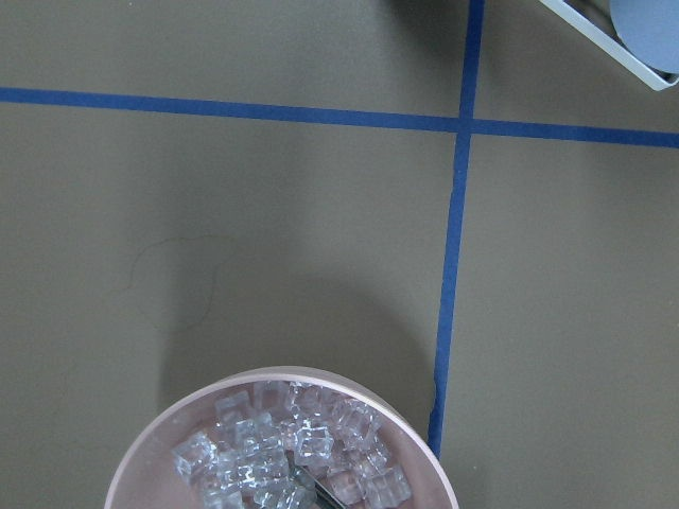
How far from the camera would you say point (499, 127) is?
13.36 inches

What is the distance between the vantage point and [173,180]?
35.0 centimetres

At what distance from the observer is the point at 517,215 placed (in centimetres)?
34.4

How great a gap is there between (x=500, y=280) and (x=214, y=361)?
0.214 metres

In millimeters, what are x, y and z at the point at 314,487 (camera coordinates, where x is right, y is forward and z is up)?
(-18, 331, -158)

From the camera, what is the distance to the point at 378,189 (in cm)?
34.6

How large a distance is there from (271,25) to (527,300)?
263 millimetres

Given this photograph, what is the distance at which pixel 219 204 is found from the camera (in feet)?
1.148

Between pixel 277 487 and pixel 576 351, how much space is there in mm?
229

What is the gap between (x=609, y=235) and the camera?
34.3 cm

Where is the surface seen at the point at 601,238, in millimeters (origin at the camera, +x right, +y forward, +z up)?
(182, 344, 10)

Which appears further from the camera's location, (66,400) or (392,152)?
(66,400)

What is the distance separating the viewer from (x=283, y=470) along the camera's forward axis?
0.325 meters

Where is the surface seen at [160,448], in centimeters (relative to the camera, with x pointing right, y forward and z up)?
(-11.1, 30.3, -12.1)

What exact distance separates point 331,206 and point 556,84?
0.175m

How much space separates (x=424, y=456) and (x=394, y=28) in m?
0.281

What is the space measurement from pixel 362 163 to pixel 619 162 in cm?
17.7

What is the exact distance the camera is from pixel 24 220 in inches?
13.99

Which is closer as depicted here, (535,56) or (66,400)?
(535,56)

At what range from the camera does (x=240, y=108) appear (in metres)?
0.344
